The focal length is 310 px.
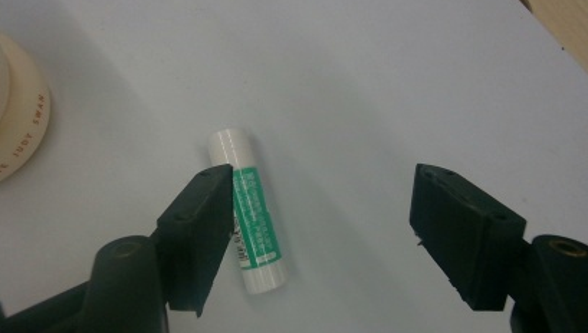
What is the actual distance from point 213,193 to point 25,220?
0.17 meters

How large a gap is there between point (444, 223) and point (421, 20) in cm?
21.3

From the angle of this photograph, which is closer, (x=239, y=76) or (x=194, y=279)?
(x=194, y=279)

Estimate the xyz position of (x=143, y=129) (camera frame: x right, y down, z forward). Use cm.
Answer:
(-9.6, -2.3, 19.7)

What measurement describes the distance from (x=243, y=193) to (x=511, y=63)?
229mm

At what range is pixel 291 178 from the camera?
204 millimetres

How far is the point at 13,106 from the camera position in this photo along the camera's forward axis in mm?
155

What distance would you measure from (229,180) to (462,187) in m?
0.07

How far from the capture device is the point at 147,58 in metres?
0.21

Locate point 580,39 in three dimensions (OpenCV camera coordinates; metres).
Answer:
(0.250, -0.111, 0.273)

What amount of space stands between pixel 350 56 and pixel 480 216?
0.18 meters

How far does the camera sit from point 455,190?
0.08 m

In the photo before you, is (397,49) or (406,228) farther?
(397,49)

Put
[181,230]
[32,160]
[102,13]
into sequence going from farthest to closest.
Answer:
[102,13] → [32,160] → [181,230]

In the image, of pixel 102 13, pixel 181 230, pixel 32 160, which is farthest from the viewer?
pixel 102 13

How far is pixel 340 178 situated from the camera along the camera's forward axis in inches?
8.18

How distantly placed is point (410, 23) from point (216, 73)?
0.15 metres

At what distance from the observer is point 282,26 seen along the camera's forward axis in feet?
0.74

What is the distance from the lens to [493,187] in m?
0.22

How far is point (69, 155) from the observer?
188 mm

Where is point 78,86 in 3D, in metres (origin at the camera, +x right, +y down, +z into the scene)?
(-0.137, -0.051, 0.197)

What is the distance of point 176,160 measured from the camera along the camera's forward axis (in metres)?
0.20

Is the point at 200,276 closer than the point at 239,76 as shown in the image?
Yes
